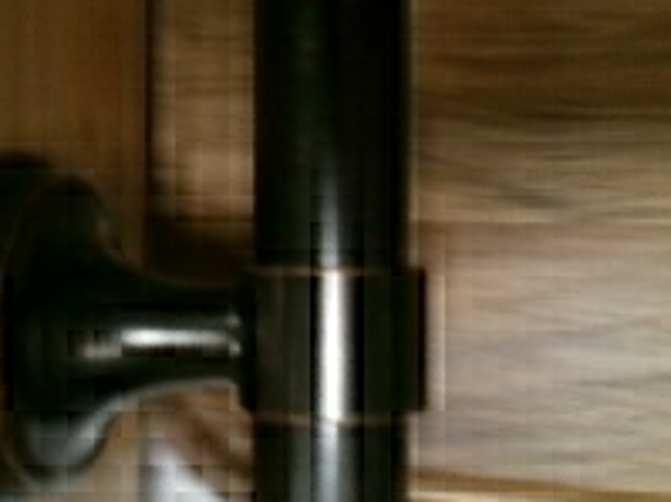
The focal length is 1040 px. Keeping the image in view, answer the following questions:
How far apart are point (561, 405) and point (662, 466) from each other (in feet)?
0.068

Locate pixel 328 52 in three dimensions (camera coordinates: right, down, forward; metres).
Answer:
(-0.001, -0.023, 0.119)

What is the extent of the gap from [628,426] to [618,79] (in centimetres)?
6.5

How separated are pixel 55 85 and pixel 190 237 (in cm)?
5.2

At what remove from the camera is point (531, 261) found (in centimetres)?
20.0

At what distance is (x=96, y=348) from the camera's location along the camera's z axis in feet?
0.425

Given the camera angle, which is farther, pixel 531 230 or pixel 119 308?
pixel 531 230

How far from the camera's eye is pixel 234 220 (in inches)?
8.22

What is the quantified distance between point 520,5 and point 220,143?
6.5 cm

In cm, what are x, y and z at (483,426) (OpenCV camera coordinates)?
(2.8, 3.3, 20.2)

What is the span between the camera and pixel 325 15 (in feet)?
0.392

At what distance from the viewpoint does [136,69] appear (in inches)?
7.84

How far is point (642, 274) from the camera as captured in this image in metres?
0.197

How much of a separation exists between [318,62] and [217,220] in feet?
0.308

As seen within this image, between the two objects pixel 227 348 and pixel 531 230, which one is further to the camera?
pixel 531 230

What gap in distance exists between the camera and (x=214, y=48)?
8.28 inches

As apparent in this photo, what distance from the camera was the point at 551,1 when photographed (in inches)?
7.79

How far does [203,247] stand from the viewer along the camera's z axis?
210 millimetres

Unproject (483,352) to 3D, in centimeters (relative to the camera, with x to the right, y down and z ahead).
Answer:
(2.8, 1.9, 20.2)

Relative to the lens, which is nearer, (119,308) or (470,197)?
(119,308)

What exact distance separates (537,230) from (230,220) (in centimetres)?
6.0
